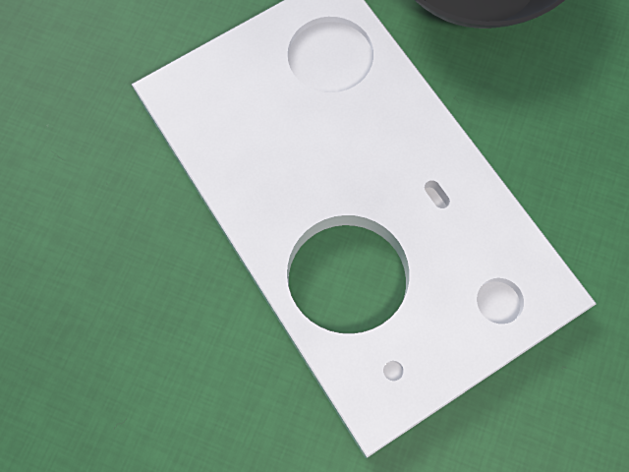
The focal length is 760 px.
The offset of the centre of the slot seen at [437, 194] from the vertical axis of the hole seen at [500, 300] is 45 millimeters.
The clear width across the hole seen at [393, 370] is 7 millimeters.
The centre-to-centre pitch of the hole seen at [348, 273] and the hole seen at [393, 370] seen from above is 37 millimeters.
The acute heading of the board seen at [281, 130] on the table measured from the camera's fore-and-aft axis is 31°.
